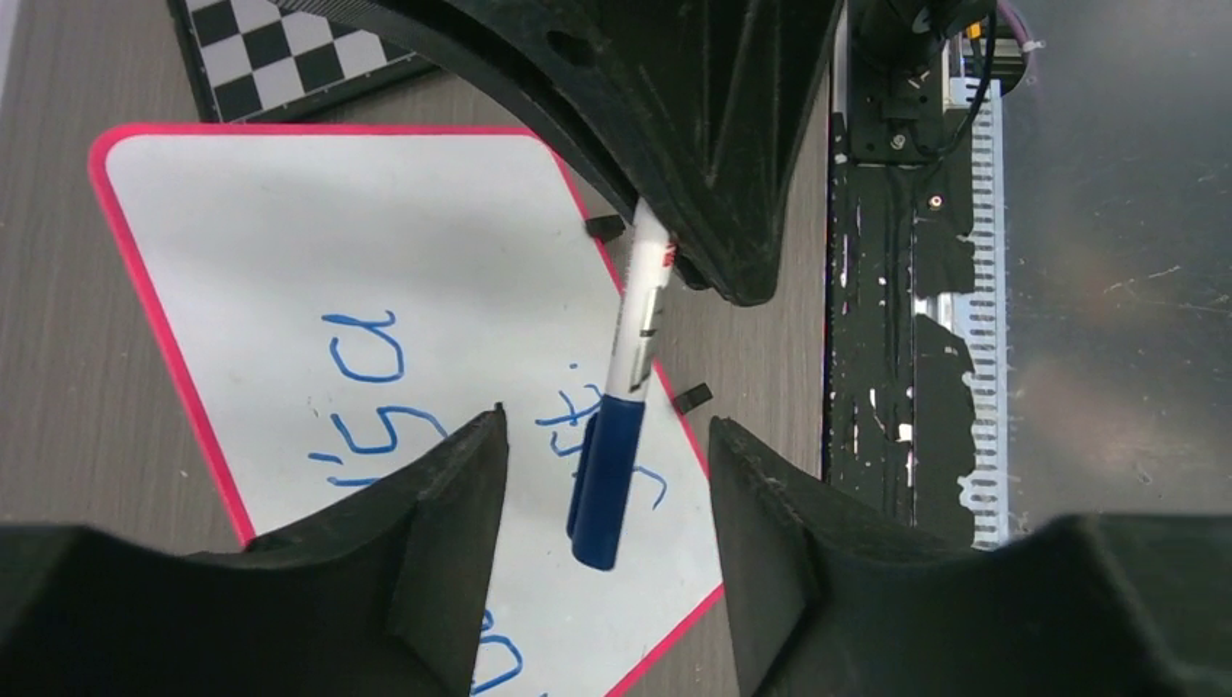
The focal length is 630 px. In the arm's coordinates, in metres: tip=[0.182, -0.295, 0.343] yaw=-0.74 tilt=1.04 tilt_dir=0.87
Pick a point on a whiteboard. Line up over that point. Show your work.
Whiteboard: pixel (369, 269)
Going straight down, the gripper lands at: (605, 427)
Error right in the picture ≈ -0.142 m
Error up in the picture ≈ 0.091 m
Picture right, in the arm's axes = (cos(yaw), sin(yaw)) = (cos(-0.74), sin(-0.74)) = (0.738, -0.674)
Picture up, in the arm's axes = (-sin(yaw), cos(yaw)) = (0.674, 0.738)
Move = error right × picture right + error up × picture up = -0.142 × (0.738, -0.674) + 0.091 × (0.674, 0.738) = (-0.043, 0.163) m
Goal = tip + move = (0.182, -0.295) + (-0.043, 0.163) = (0.139, -0.132) m
Length of the move = √((-0.043)² + 0.163²) = 0.169 m
Lined up before moving (within 0.02 m)? 0.169 ≥ 0.02, so no
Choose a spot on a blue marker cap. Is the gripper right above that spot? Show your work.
Blue marker cap: pixel (613, 427)
Going straight down, the gripper lands at: (605, 427)
Error right in the picture ≈ 0.001 m
Error up in the picture ≈ 0.000 m
Picture right, in the arm's axes = (cos(yaw), sin(yaw)) = (cos(-0.74), sin(-0.74)) = (0.738, -0.674)
Picture up, in the arm's axes = (-sin(yaw), cos(yaw)) = (0.674, 0.738)
Move = error right × picture right + error up × picture up = 0.001 × (0.738, -0.674) + 0.000 × (0.674, 0.738) = (0.001, -0.001) m
Goal = tip + move = (0.182, -0.295) + (0.001, -0.001) = (0.183, -0.296) m
Length of the move = √(0.001² + (-0.001)²) = 0.001 m
Lined up (within 0.02 m)? 0.001 < 0.02, so yes
